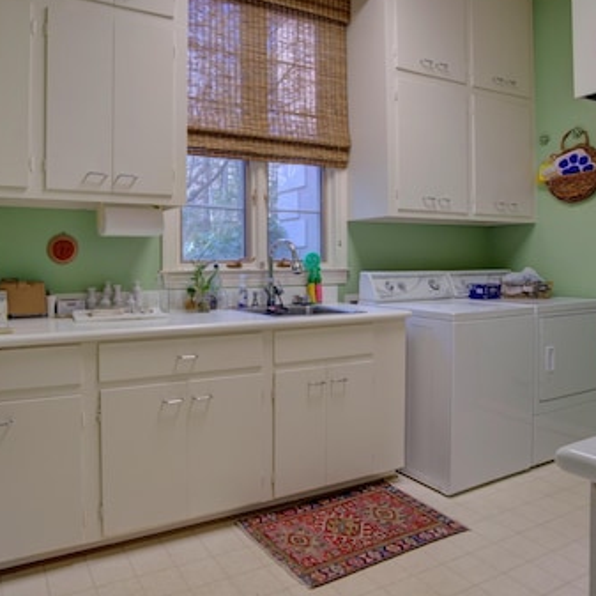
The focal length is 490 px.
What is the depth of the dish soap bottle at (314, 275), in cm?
284.2
